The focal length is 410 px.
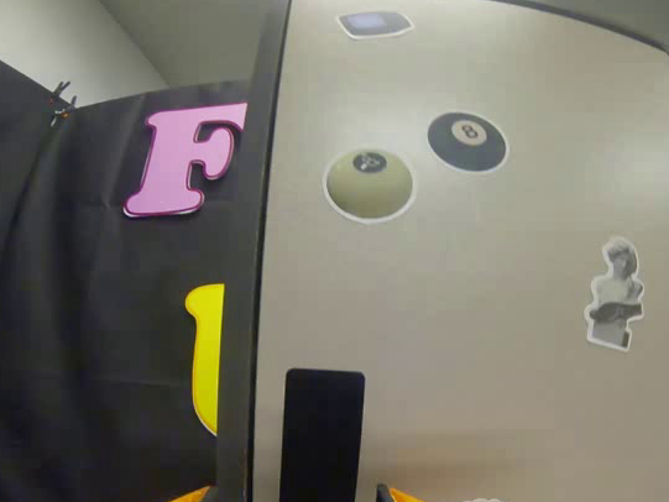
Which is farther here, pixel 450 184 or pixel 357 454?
pixel 450 184

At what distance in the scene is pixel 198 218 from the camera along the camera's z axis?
0.721 meters

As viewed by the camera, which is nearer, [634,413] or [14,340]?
[634,413]

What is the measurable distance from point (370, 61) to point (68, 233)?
0.740m

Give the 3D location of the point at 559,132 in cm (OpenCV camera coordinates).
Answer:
(12.8, -8.3, 19.4)

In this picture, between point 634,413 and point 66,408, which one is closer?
point 634,413

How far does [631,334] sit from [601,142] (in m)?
0.125

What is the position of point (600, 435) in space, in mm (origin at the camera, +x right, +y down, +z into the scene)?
(129, 88, 137)

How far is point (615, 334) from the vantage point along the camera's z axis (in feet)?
0.503

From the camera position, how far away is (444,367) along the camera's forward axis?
0.152m

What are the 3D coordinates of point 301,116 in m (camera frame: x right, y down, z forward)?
(-0.016, -0.082, 0.202)

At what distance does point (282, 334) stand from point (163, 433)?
0.554 m

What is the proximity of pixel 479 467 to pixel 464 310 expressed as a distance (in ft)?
0.252

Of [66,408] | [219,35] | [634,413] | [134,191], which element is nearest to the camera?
[634,413]

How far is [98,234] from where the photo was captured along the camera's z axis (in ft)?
2.260

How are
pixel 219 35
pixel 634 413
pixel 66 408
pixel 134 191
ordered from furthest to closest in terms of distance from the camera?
1. pixel 219 35
2. pixel 134 191
3. pixel 66 408
4. pixel 634 413

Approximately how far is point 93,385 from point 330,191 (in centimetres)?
63.6

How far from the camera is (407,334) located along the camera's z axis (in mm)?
158

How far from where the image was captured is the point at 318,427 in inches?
5.68

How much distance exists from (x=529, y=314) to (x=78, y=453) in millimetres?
741

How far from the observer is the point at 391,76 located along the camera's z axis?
0.212m

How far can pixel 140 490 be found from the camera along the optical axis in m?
0.499

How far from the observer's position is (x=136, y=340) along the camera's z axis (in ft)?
2.001
